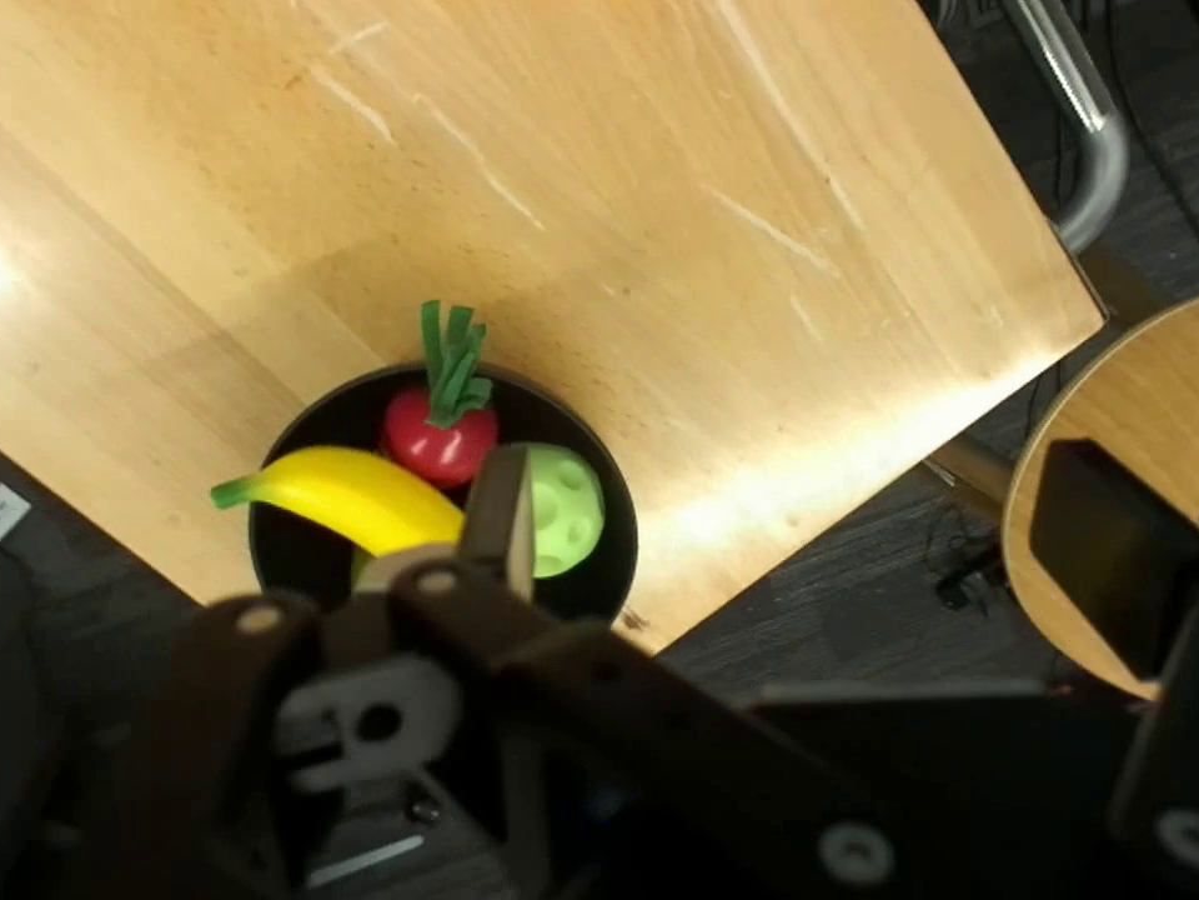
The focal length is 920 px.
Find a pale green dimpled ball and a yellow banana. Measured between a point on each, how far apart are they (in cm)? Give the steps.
Pale green dimpled ball: at (565, 485), depth ≈ 41.0 cm
Yellow banana: at (336, 485), depth ≈ 36.6 cm
Gap in the image plane ≈ 8.7 cm
Depth gap = 41.0 - 36.6 = 4.4 cm
Distance = √(gap in the image plane² + depth gap²) = √(8.7² + 4.4²) = 9.7 cm
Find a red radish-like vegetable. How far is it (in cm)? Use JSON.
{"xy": [436, 435], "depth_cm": 38.7}
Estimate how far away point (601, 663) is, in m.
0.090
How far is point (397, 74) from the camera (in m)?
0.393
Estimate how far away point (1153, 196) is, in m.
1.332
